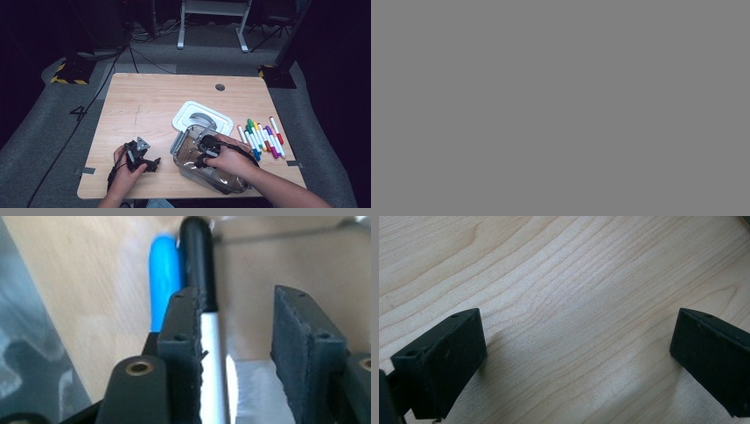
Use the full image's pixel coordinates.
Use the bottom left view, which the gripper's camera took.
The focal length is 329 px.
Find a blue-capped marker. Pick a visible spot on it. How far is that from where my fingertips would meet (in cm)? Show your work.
Where the fingertips would meet: pixel (236, 308), depth ~ 11.2 cm
Blue-capped marker: pixel (165, 280), depth ~ 15.3 cm
Ahead = object depth - fingertip depth = 15.3 - 11.2 = 4.1 cm
Right of the fingertips ~ -3.0 cm
Down from the fingertips ~ -1.1 cm
Distance = sqrt(ahead**2 + right**2 + down**2) = sqrt(4.1**2 + (-3.0)**2 + (-1.1)**2) = 5.2 cm
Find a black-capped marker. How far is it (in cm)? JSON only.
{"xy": [198, 271], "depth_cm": 15.5}
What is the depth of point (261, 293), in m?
0.161
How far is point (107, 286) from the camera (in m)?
0.177
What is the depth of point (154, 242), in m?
0.159
